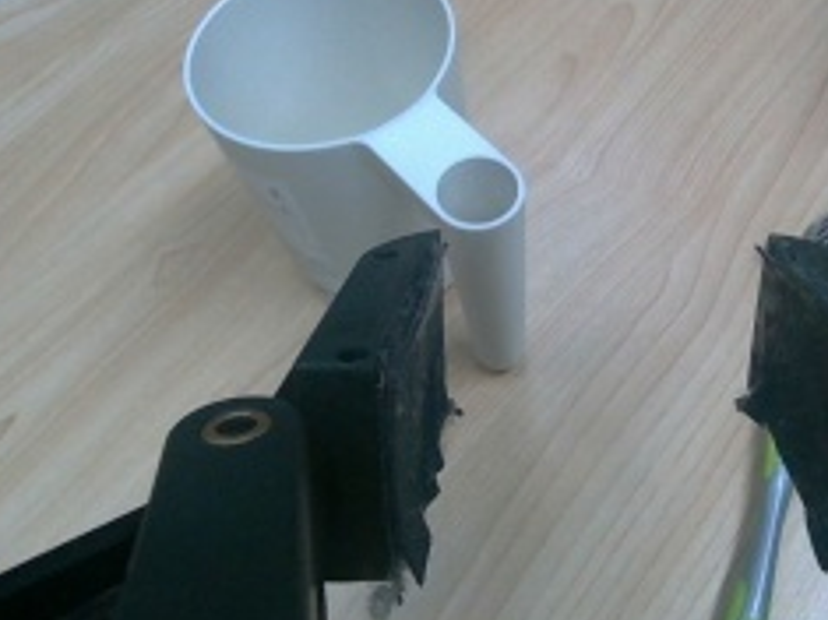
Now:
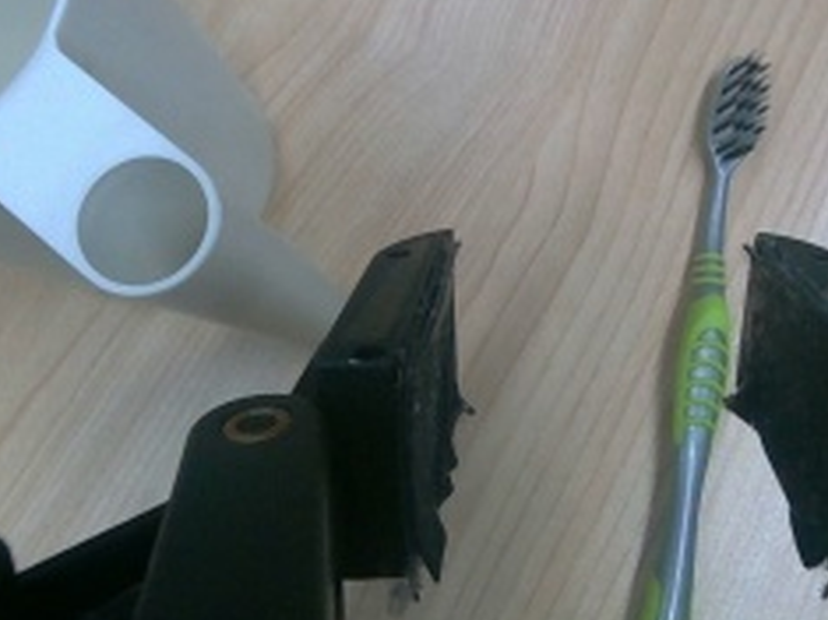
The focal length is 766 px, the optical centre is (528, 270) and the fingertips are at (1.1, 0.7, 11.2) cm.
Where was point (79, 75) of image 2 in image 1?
[447, 110]
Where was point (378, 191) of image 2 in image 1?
[550, 268]
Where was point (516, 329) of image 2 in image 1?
[644, 380]
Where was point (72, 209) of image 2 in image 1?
[435, 178]
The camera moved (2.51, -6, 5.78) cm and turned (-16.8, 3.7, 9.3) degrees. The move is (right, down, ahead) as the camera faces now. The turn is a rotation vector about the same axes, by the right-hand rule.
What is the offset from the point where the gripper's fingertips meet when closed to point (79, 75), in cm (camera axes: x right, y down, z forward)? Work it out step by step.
In image 1: (447, 110)
Lens distortion: small
Corrected for the turn = (447, 110) rotated by (16.8, -3.7, -9.3) degrees = (337, -127)
Shift in x = 337 − 79 = 258 px
Pixels from centre = 337 − 528 = -191 px
Depth = (focal length × move right − pixels from centre × move ahead) / shift = (766 × 2.51 − (-191) × 5.78) / 258 = (1922.66 − (-1103.98)) / 258 = 3026.64 / 258 = 11.7 cm
Right of the camera = (x − centre x) × depth / focal length = (79 − 528) × 11.7 / 766 = -6.9 cm
Down from the camera = (y − centre y) × depth / focal length = (75 − 270) × 11.7 / 766 = -3.0 cm
From the fingertips = (right, down, depth) − fingertips = (-6.9, -3.0, 11.7) − (1.1, 0.7, 11.2) = (-8.0, -3.7, 0.5) cm
Would the fingertips close on that exact spot? no
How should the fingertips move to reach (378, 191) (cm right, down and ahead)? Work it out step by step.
In image 1: (550, 268)
Lens distortion: small
Corrected for the turn = (550, 268) rotated by (16.8, -3.7, -9.3) degrees = (481, 38)
Shift in y = 38 − 191 = -153 px
Pixels from centre = 38 − 270 = -232 px
Depth = (focal length × move down − pixels from centre × move ahead) / shift = (766 × (-6) − (-232) × 5.78) / (-153) = (-4596 − (-1340.96)) / (-153) = -3255.04 / (-153) = 21.3 cm
Right of the camera = (x − centre x) × depth / focal length = (378 − 528) × 21.3 / 766 = -4.2 cm
Down from the camera = (y − centre y) × depth / focal length = (191 − 270) × 21.3 / 766 = -2.2 cm
From the fingertips = (right, down, depth) − fingertips = (-4.2, -2.2, 21.3) − (1.1, 0.7, 11.2) = (-5.3, -2.9, 10.1) cm
Would the fingertips close on that exact spot? no
